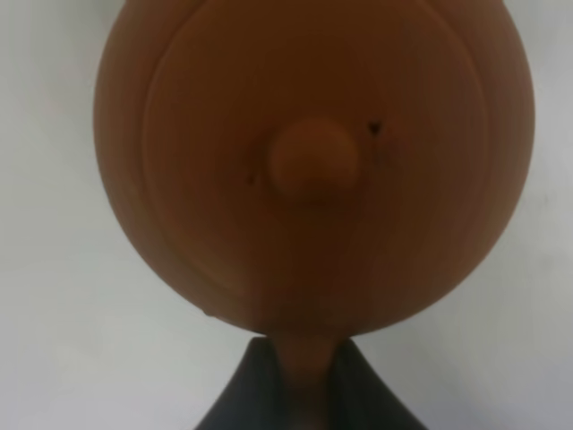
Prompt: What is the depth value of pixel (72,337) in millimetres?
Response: about 230 mm

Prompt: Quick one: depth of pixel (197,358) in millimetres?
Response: about 216 mm

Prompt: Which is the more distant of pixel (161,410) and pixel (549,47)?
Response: pixel (161,410)

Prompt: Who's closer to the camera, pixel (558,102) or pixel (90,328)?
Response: pixel (558,102)

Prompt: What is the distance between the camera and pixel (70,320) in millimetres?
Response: about 226 mm

